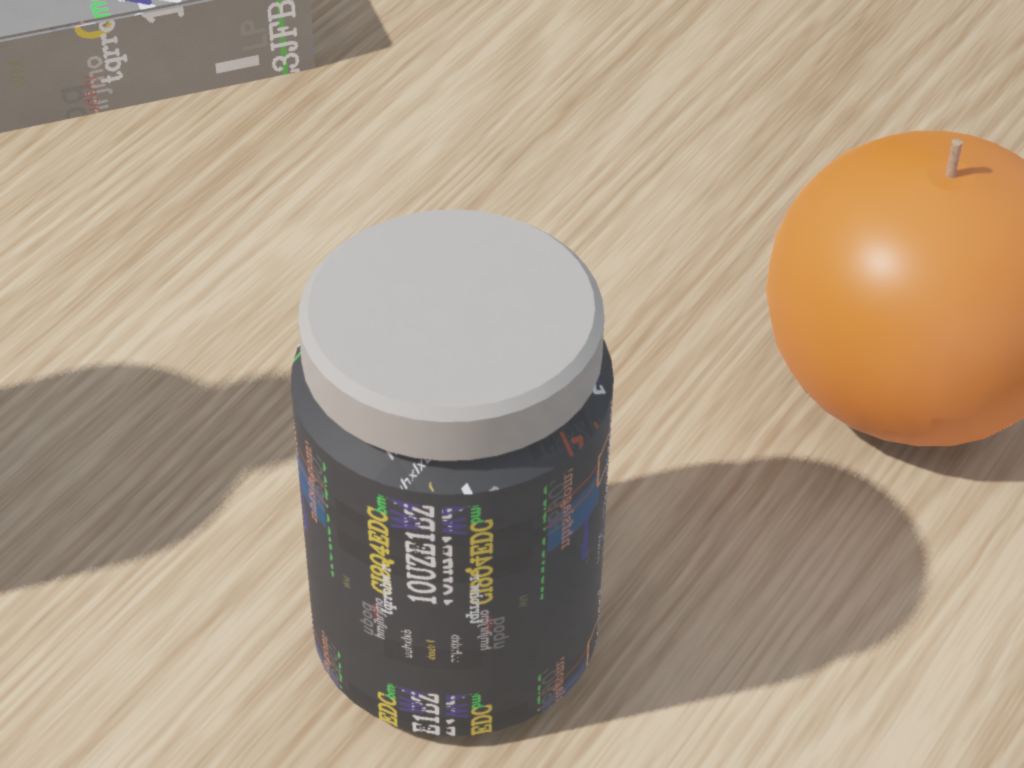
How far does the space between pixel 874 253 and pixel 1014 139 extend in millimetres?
155

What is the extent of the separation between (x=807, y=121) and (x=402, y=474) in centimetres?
26.6

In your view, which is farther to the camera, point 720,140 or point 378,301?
point 720,140

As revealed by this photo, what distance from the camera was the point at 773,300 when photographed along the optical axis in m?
0.54

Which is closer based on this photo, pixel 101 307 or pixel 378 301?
pixel 378 301

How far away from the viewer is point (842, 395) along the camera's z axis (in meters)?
0.52

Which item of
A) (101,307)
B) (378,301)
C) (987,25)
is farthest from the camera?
(987,25)

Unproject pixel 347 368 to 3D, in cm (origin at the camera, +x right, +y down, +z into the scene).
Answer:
(-3.2, -0.3, 42.1)

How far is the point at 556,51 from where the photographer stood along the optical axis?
0.67 m

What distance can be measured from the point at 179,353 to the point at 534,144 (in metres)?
0.13

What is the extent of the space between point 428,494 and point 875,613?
0.466ft

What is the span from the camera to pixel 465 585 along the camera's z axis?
1.460ft

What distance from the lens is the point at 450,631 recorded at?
456 mm

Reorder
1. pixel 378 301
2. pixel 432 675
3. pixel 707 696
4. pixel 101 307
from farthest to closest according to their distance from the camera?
pixel 101 307
pixel 707 696
pixel 432 675
pixel 378 301

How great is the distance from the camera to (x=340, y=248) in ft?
1.46

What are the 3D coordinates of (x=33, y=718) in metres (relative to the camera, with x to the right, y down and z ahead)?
(-0.109, 0.077, 0.492)

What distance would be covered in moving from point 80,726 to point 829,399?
0.20 meters

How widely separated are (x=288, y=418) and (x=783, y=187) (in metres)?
0.17

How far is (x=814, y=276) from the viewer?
0.52 metres

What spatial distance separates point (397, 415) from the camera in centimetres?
41.5

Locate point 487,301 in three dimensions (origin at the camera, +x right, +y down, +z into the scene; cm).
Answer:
(-0.5, -1.7, 43.4)

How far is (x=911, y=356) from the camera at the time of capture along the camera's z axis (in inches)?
19.99

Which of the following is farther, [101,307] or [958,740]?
[101,307]
